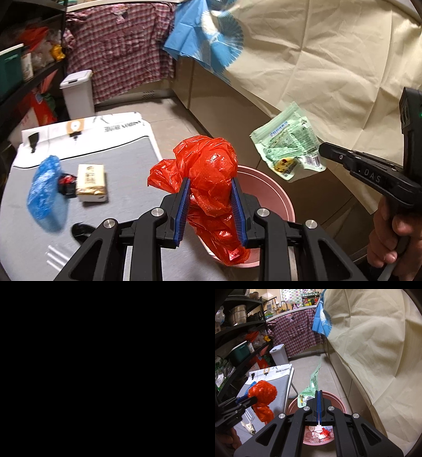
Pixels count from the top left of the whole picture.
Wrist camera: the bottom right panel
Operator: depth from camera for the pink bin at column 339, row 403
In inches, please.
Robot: Somewhere near 12.5in.
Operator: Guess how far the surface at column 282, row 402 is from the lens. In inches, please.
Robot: About 11.4in.
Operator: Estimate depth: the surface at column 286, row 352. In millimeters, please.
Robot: It's 1170mm away.
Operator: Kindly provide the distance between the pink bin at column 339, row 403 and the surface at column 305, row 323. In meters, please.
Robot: They're about 1.111m apart.
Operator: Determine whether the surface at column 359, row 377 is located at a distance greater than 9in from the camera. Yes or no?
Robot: No.
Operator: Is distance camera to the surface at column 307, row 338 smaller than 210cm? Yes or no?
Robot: Yes.
